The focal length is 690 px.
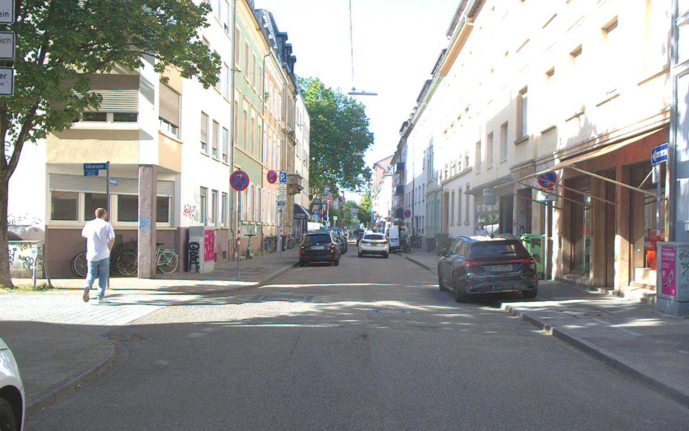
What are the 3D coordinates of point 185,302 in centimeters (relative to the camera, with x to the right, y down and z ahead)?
(-326, 171, 1425)

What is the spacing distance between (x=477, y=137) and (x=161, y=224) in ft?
57.3

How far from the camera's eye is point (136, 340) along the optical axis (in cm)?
957

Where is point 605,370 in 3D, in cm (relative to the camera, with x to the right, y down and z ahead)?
(300, 170, 779)

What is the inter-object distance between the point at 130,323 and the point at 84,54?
856cm

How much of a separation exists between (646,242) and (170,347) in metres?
10.7

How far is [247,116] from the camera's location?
1401 inches

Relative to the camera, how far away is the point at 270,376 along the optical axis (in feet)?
23.7

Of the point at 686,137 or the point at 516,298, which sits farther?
the point at 516,298

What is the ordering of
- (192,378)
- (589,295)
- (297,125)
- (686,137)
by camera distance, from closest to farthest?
(192,378)
(686,137)
(589,295)
(297,125)

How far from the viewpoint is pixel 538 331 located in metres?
10.9

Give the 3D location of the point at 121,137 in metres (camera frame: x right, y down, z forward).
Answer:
(-6.26, -2.07, 19.56)

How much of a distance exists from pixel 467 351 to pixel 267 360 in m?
2.54

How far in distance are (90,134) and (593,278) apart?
14072mm

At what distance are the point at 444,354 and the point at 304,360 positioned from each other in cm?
177

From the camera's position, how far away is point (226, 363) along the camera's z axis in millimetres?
7827

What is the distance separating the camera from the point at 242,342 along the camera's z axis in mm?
9342

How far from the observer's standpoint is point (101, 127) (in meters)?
19.6

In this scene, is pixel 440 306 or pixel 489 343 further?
pixel 440 306

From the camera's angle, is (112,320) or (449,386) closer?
(449,386)

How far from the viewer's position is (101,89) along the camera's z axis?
64.5 feet

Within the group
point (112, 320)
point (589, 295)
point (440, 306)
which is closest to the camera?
point (112, 320)

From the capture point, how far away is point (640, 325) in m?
10.4
